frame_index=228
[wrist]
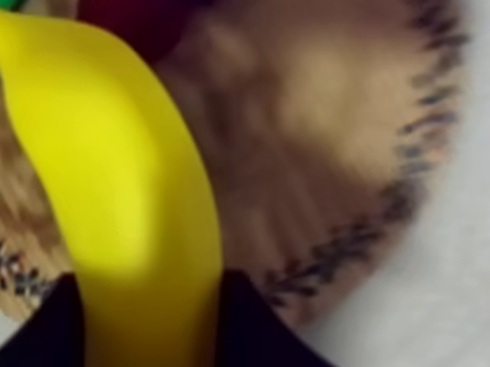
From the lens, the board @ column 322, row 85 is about 253mm away.
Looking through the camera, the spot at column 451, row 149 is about 259mm away.
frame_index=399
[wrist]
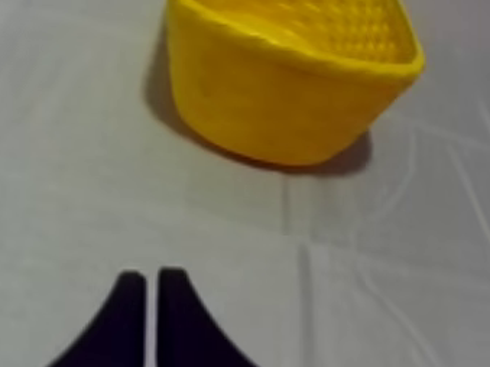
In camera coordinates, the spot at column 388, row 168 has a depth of 441mm.
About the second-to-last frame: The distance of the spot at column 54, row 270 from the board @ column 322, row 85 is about 159mm.
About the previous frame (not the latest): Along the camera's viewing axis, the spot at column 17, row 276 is 269mm out.
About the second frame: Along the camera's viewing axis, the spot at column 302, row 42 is 510mm out.
